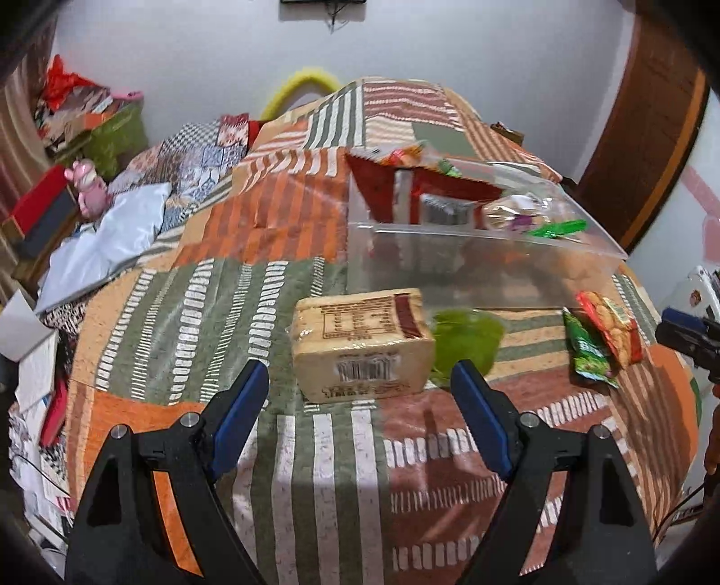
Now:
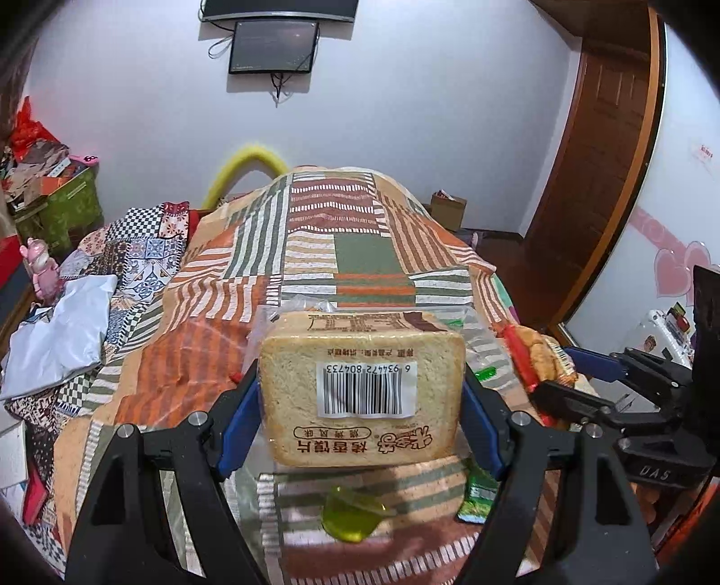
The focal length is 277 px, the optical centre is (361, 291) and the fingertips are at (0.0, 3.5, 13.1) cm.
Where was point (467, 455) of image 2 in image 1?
[563, 311]
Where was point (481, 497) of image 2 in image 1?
[592, 352]
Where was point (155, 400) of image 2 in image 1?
[227, 239]
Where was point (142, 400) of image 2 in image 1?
[209, 243]
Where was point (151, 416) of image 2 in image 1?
[221, 250]
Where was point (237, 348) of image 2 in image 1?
[322, 200]
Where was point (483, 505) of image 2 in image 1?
[598, 360]
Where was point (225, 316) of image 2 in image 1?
[309, 172]
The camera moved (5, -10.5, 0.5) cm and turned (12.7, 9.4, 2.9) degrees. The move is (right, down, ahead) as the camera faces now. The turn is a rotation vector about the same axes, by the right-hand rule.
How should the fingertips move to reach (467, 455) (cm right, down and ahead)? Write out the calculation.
In image 1: (563, 311)
Lens distortion: too large to triangulate
Estimated depth ≈ 22.6 cm
Right of the camera ≈ 10.6 cm
Down from the camera ≈ 16.4 cm
Offset = (right, down, depth) − fingertips = (10.6, 16.4, 22.6) − (0.0, 3.5, 13.1) = (10.6, 12.9, 9.5) cm
Between the fingers? no
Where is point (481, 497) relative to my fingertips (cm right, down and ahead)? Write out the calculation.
In image 1: (592, 352)
Lens distortion: too large to triangulate
Estimated depth ≈ 17.7 cm
Right of the camera ≈ 10.6 cm
Down from the camera ≈ 18.2 cm
Offset = (right, down, depth) − fingertips = (10.6, 18.2, 17.7) − (0.0, 3.5, 13.1) = (10.6, 14.7, 4.6) cm
Between the fingers? no
